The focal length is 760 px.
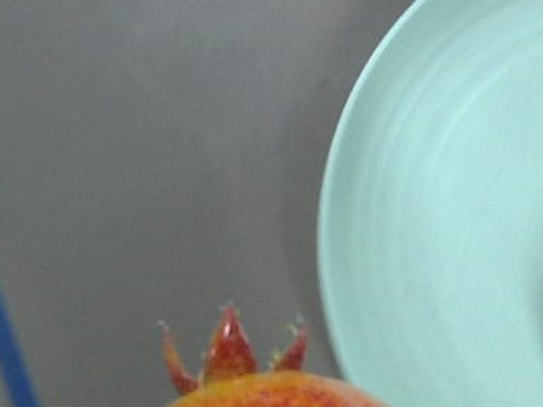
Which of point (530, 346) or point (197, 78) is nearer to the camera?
point (530, 346)

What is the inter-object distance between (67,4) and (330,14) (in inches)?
4.38

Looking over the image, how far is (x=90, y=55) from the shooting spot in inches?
12.24

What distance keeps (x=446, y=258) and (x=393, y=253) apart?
19 millimetres

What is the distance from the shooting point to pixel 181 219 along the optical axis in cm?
30.4

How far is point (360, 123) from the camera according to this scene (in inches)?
11.54

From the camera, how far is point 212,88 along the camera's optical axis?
0.307 meters

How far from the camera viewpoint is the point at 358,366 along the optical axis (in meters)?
0.292

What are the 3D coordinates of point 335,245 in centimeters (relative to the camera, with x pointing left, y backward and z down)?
(-2.4, -29.4, 1.6)

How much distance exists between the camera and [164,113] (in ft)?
1.008

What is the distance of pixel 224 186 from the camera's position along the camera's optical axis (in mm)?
304

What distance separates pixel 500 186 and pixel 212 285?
0.115 m

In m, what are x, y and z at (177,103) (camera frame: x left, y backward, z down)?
(0.038, -0.307, -0.041)

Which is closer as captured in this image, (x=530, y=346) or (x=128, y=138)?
(x=530, y=346)

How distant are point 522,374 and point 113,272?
0.511 ft

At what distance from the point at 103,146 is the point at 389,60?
0.119m

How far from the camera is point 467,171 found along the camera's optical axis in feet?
0.959

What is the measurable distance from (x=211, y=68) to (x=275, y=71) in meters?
0.026

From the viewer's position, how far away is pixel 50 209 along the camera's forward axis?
30.7 centimetres

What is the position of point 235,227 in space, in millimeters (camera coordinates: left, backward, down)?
(14, -303, 9)

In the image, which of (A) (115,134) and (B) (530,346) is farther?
(A) (115,134)
